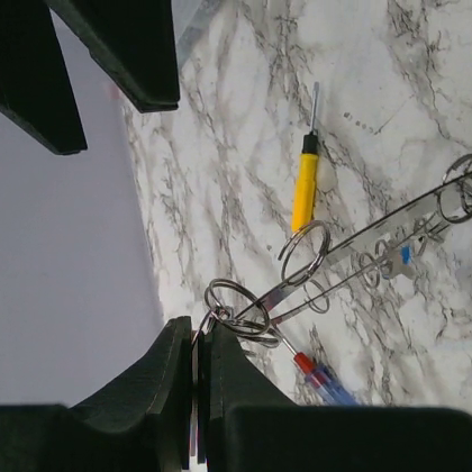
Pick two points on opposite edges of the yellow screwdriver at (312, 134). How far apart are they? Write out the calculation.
Real span: about 14.0 cm
Opposite edges: (301, 227), (318, 84)
Span in pixels = sqrt((318 - 301)^2 + (227 - 84)^2) = 144 px
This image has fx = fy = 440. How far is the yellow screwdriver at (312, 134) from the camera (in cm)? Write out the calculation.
Depth = focal length * real span / span in pixels = 440 * 14.0 / 144 = 42.8 cm
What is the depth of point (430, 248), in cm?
35.6
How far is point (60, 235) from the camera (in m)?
0.685
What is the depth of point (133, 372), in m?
0.096
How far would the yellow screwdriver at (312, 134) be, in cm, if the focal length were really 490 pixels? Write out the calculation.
Depth = focal length * real span / span in pixels = 490 * 14.0 / 144 = 47.6 cm
